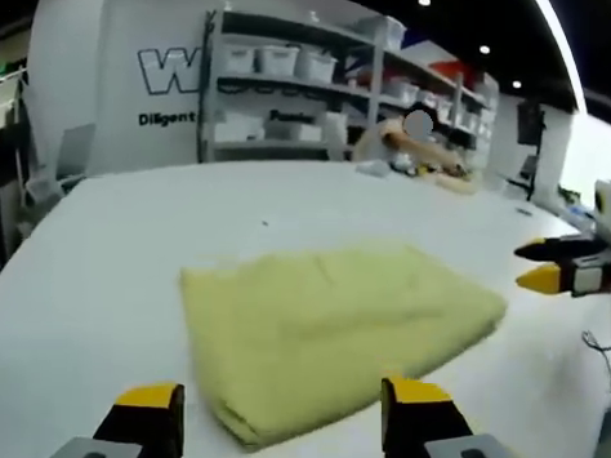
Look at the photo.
1. For my depth test, please say which of pixel (306, 399) and the garment at (330, 324) is the farther object.
(A) the garment at (330, 324) (B) pixel (306, 399)
A
2. For my depth test, please say which of the white table at (98, 272) and pixel (65, 372) is the farther object.
(A) the white table at (98, 272) (B) pixel (65, 372)
A
3. For my depth test, please say which of pixel (460, 426) and pixel (417, 195) is the farther object.
(A) pixel (417, 195) (B) pixel (460, 426)
A
4. For my depth test, please say which of pixel (161, 212) and pixel (261, 120) is the farther object.
(A) pixel (261, 120) (B) pixel (161, 212)
A
5. Give the depth of pixel (347, 253) relative to the camera.
(A) 887mm (B) 392mm (C) 590mm
B
